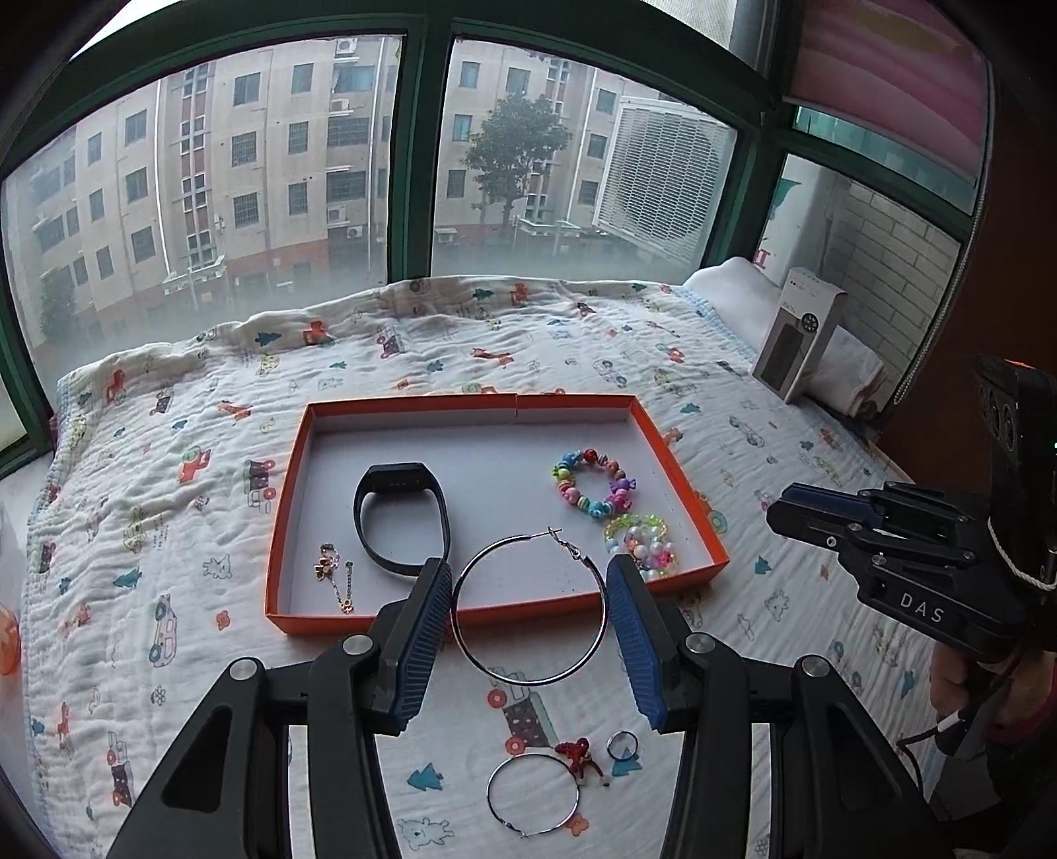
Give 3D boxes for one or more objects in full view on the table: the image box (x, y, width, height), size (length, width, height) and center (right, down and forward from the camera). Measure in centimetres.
red figurine charm: [554, 737, 56, 50], [3.7, 1.6, 1.6], [3.1, 17.7, 16.0] cm

